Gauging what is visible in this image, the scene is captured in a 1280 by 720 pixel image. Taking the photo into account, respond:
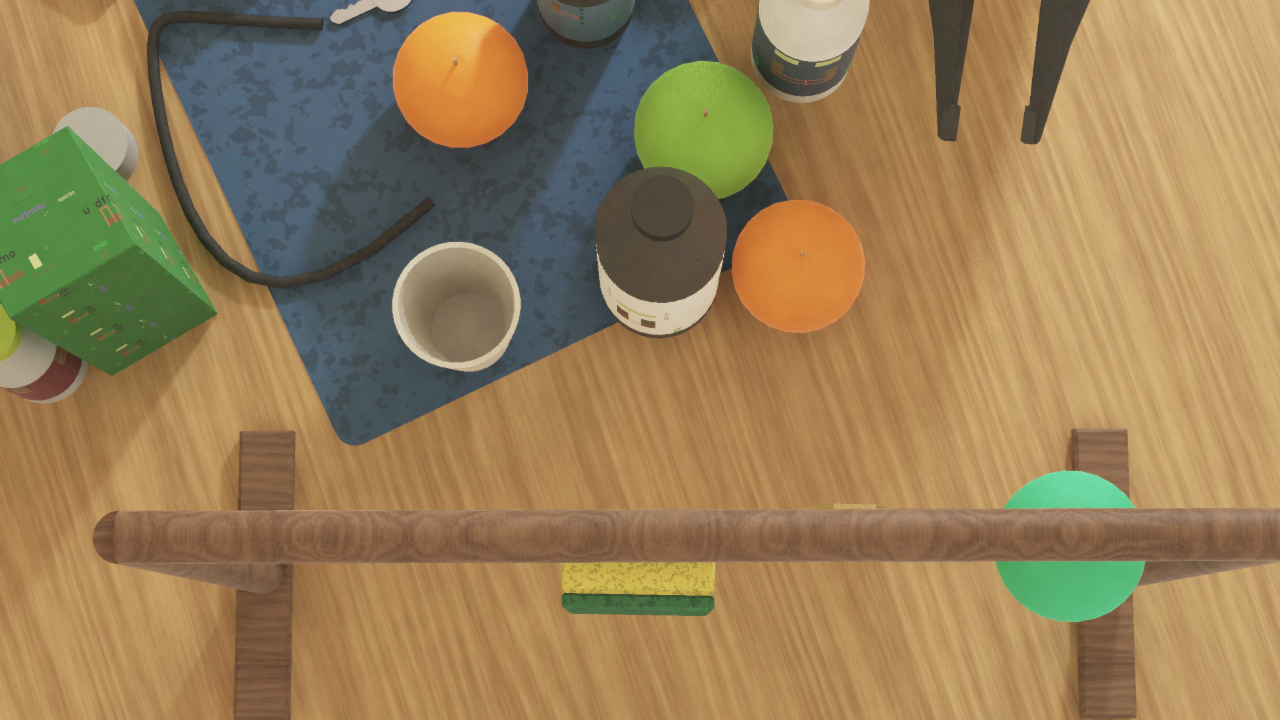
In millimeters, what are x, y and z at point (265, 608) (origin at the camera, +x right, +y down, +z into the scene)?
(-207, 137, 1254)

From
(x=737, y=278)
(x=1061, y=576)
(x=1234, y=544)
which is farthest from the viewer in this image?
(x=737, y=278)

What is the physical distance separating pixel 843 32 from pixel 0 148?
1.600 ft

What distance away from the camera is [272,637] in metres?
1.252

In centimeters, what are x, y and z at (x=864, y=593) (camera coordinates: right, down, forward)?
(12.5, 13.0, 126.7)

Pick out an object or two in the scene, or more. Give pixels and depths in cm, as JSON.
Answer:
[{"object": "bottle", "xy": [660, 251], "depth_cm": 111.1}]

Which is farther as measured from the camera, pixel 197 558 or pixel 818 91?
pixel 818 91

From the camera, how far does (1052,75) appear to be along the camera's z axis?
1.131 metres

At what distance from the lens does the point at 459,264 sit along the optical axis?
1232 millimetres

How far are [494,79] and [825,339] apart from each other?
0.237 metres

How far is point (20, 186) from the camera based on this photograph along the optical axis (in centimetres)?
108.3

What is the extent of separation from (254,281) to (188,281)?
0.064 metres

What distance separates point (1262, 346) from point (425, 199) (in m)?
0.481

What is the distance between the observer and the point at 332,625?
4.150ft

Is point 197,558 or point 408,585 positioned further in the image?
point 408,585

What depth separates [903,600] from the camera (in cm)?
126.7

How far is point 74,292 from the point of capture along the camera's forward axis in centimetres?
109.4

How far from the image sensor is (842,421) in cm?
128.1
